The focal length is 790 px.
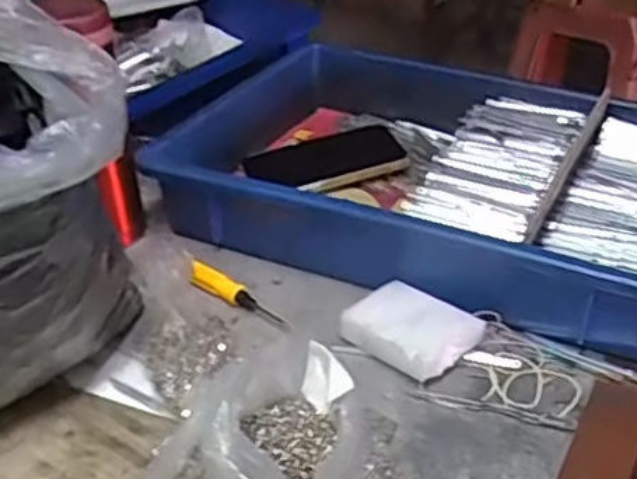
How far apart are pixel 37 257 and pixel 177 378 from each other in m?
0.129

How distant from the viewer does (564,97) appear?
0.691m

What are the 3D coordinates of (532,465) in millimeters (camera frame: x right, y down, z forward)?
(127, 134, 452)

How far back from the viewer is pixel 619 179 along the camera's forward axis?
62.0 cm

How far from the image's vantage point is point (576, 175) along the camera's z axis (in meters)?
0.620

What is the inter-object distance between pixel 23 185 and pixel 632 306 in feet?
1.168

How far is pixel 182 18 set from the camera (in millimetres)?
882

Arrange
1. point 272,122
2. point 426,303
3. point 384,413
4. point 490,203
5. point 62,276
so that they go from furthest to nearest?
point 272,122, point 490,203, point 426,303, point 384,413, point 62,276

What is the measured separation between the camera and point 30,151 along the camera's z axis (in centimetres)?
39.8

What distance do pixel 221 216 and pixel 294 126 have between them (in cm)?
22.4

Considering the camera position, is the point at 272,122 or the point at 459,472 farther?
the point at 272,122

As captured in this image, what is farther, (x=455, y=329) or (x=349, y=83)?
(x=349, y=83)

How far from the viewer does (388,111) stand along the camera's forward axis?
794 millimetres

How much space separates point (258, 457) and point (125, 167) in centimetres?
29.5

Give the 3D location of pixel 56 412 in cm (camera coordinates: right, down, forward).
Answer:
(-16.1, 10.8, 50.9)

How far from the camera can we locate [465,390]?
0.508m

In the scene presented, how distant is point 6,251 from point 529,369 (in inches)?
12.72

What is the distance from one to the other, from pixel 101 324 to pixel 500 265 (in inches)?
10.23

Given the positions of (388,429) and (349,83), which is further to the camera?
(349,83)

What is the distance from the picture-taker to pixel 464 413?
1.612ft

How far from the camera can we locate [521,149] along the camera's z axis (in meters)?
0.663

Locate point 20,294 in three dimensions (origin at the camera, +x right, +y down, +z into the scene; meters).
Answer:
(-0.151, 0.029, 0.424)

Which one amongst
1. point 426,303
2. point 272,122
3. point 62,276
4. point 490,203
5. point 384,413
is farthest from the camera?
point 272,122
